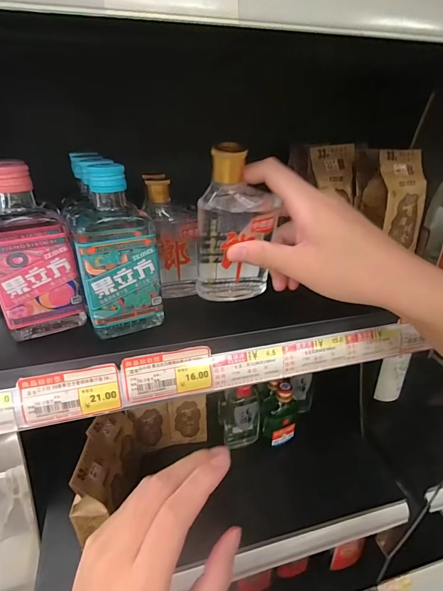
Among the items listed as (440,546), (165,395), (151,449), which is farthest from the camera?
(440,546)

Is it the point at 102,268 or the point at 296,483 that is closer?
the point at 102,268

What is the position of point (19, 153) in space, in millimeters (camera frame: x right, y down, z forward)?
(-275, -193, 466)

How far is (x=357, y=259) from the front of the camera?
228mm

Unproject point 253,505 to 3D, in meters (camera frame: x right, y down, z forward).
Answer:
(0.073, 0.476, 0.770)

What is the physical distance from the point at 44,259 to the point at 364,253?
259 millimetres

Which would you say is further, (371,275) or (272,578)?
(272,578)

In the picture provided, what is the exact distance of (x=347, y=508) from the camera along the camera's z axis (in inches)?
28.85

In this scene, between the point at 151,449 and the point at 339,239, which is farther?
the point at 151,449

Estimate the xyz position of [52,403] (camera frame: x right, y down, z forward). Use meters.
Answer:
(-0.126, 0.080, 0.253)

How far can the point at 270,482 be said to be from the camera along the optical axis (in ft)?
2.575

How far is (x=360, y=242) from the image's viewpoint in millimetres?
226

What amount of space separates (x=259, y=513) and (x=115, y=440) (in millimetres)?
451

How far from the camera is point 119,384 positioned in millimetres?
264

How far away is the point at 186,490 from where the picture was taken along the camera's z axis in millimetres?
197

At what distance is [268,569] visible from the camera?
0.658 meters

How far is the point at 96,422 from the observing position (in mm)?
490

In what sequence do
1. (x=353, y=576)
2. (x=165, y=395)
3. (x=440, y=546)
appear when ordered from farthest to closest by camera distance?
(x=440, y=546), (x=353, y=576), (x=165, y=395)

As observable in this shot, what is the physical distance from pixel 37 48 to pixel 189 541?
926 millimetres

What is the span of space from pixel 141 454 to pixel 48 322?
0.342 meters

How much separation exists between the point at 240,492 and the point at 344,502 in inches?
8.99

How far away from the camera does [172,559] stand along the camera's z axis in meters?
0.184

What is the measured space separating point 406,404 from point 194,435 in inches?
17.06
